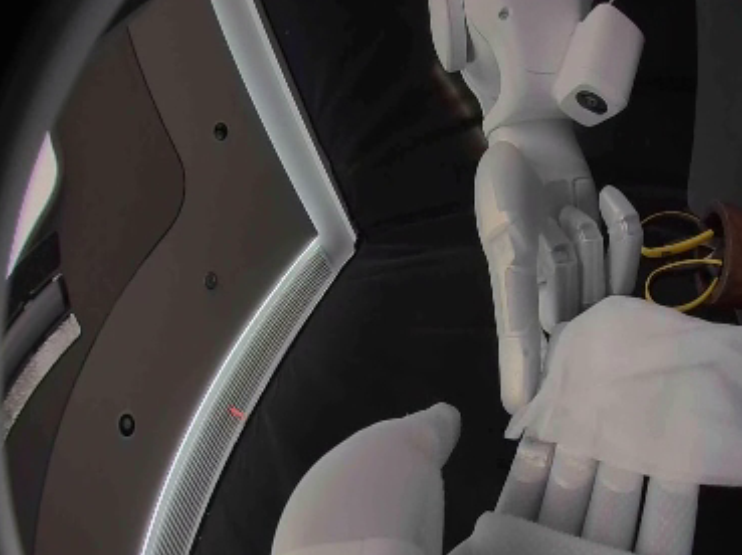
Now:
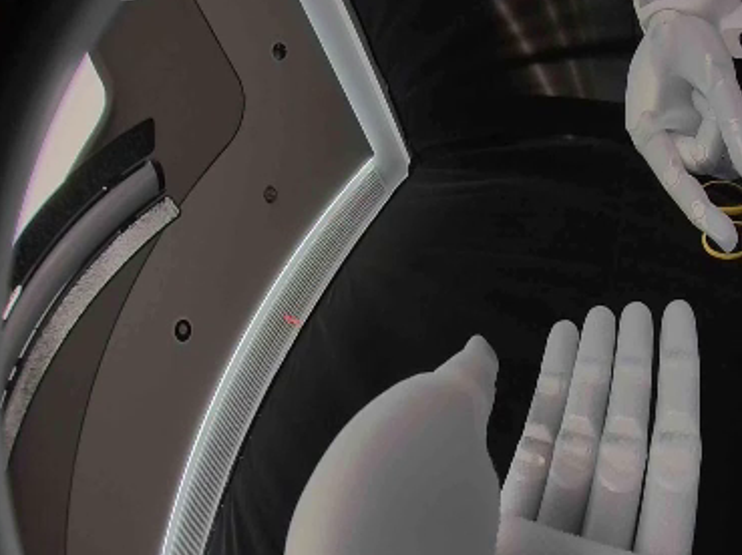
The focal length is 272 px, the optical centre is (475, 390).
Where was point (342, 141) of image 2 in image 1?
[285, 222]
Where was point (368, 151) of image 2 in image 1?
[312, 231]
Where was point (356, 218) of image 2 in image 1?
[302, 301]
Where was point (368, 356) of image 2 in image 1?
[310, 453]
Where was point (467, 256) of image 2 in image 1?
[408, 337]
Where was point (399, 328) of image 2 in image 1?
[339, 421]
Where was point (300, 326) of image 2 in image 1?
[246, 419]
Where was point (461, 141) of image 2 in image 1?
[404, 214]
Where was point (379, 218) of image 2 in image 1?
[325, 299]
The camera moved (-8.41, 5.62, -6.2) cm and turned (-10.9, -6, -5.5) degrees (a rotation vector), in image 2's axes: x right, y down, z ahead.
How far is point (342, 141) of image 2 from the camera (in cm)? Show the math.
In image 1: (285, 222)
Lens distortion: too large to triangulate
Depth ≈ 103.6 cm
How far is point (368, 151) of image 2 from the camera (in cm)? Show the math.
In image 1: (312, 231)
Lens distortion: too large to triangulate
Depth ≈ 117.6 cm
